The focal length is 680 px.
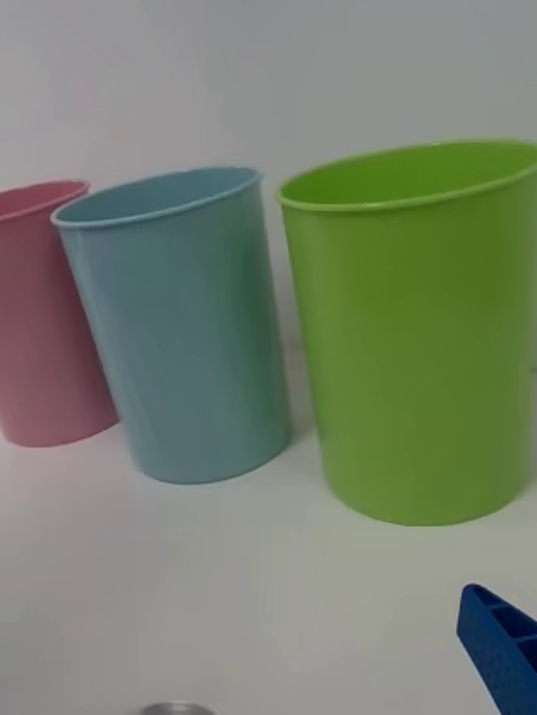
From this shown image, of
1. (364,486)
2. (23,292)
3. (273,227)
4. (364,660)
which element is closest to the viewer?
(364,660)

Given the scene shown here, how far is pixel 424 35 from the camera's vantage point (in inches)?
22.15

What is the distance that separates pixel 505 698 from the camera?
11.7 cm

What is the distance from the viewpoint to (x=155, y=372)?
507 millimetres

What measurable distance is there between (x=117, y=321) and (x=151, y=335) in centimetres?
2.8

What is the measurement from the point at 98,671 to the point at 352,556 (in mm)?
177

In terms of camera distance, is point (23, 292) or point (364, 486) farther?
point (23, 292)

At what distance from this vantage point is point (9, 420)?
0.640 metres

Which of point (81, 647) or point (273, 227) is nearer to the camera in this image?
point (81, 647)

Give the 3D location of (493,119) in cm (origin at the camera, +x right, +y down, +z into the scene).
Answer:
(17.5, -18.6, 56.6)

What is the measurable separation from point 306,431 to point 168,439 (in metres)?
0.130

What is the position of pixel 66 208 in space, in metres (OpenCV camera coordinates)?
(-0.163, -0.119, 0.541)

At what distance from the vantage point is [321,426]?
1.589 ft

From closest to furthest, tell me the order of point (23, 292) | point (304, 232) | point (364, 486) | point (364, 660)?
point (364, 660)
point (304, 232)
point (364, 486)
point (23, 292)

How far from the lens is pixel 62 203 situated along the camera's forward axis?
0.581m

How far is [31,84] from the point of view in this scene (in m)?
0.773

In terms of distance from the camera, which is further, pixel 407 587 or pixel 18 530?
pixel 18 530

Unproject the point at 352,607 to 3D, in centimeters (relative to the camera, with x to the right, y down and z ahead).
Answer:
(5.1, 15.1, 40.1)

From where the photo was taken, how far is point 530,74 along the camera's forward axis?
54.0cm

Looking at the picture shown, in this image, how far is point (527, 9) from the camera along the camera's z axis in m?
0.525

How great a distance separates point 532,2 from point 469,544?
15.19 inches

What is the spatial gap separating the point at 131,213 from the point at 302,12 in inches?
8.71

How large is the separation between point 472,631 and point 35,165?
819 mm
